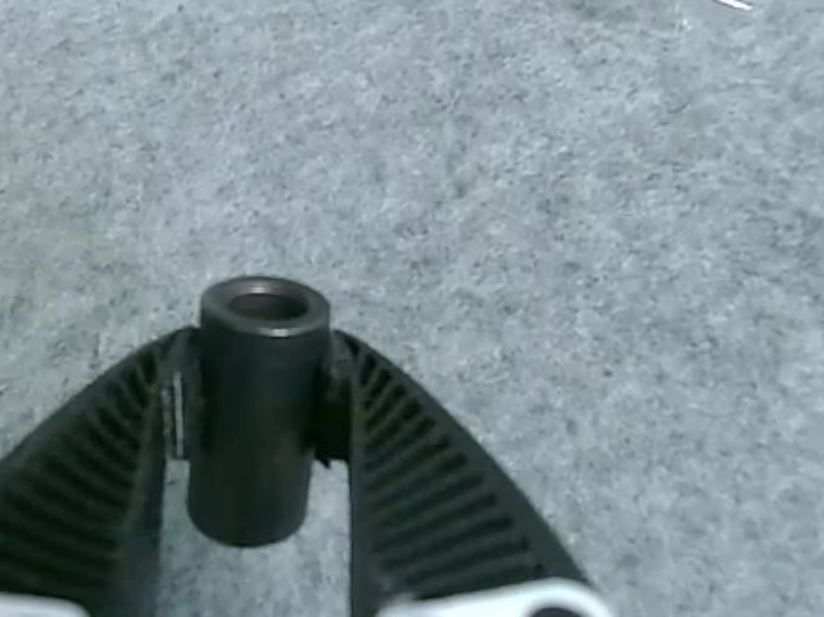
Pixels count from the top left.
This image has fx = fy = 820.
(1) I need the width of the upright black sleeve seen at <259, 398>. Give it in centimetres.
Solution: 2 centimetres
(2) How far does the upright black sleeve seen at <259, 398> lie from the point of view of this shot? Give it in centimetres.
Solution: 12 centimetres
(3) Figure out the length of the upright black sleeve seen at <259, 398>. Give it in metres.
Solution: 0.04 metres
